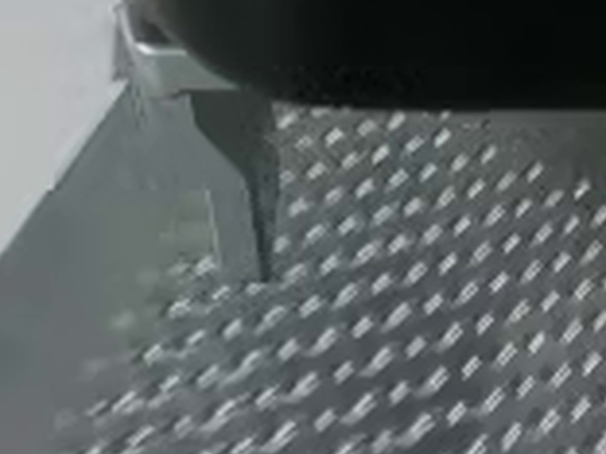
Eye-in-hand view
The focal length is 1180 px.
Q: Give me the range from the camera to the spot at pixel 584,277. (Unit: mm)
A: about 436 millimeters
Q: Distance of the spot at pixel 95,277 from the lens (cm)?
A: about 41.0 centimeters
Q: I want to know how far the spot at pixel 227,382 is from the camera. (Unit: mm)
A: about 390 millimeters
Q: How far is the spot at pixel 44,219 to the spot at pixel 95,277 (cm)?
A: about 3.2 centimeters
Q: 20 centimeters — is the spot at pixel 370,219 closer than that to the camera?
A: no
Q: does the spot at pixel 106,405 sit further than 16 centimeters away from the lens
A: yes
